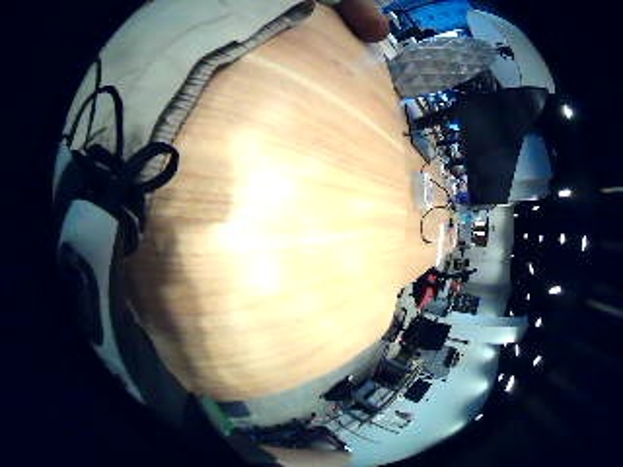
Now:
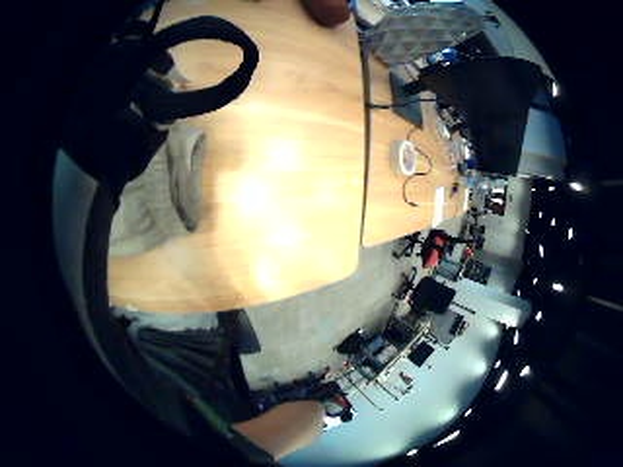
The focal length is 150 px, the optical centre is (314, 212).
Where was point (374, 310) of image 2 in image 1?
[364, 355]
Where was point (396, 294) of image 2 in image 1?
[386, 337]
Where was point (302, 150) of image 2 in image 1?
[353, 154]
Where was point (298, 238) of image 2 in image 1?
[339, 286]
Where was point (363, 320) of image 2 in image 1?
[352, 366]
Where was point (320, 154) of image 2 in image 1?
[370, 165]
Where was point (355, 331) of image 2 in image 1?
[344, 378]
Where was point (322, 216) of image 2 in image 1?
[369, 252]
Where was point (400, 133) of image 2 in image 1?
[417, 165]
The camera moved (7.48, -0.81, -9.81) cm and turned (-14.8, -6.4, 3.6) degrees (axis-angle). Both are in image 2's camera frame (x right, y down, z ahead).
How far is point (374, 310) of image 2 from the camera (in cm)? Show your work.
Same point in image 1: (364, 355)
Lens distortion: too large to triangulate
Depth by eye ~ 192.1 cm
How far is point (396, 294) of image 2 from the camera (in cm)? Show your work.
Same point in image 1: (386, 337)
Lens distortion: too large to triangulate
Depth by eye ~ 214.0 cm
